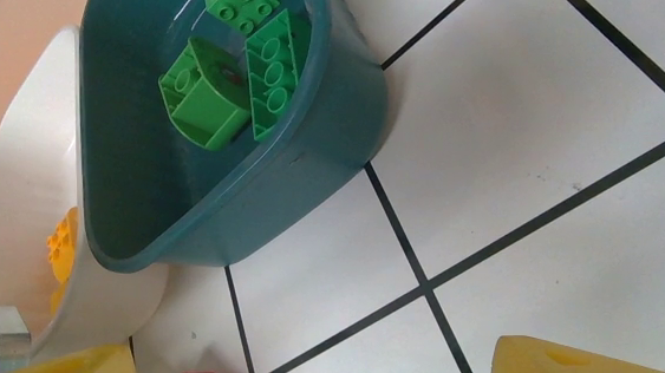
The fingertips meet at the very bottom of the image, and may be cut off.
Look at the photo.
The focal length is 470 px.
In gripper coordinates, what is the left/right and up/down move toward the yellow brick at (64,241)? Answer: left 18.2cm, down 11.7cm
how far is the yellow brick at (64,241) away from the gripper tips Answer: 31.6cm
